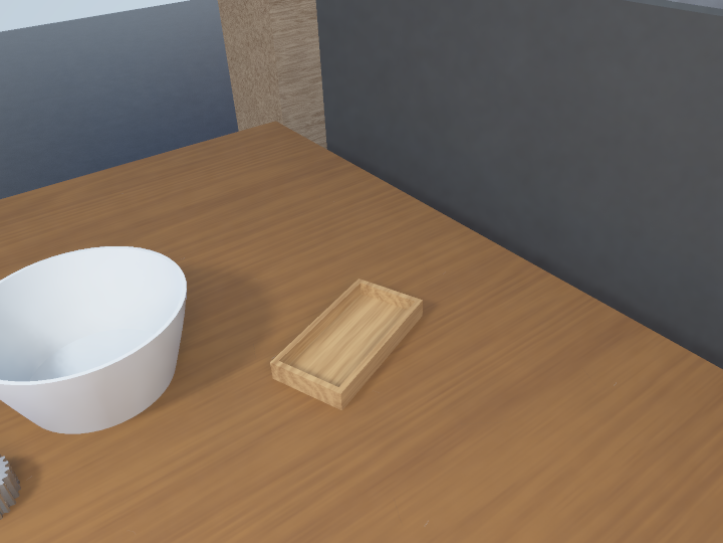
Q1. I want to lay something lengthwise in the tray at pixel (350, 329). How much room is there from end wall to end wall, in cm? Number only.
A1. 10.3

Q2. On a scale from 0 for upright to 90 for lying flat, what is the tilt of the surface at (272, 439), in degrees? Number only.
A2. 90

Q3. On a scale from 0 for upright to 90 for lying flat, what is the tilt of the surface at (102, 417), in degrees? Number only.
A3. 19

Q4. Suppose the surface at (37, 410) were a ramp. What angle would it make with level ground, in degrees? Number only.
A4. 72

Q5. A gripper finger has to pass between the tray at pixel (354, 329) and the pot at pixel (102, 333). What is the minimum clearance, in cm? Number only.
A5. 6.2

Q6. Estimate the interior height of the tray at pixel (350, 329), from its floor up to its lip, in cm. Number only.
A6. 1.1

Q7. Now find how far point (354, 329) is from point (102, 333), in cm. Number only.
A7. 19.2

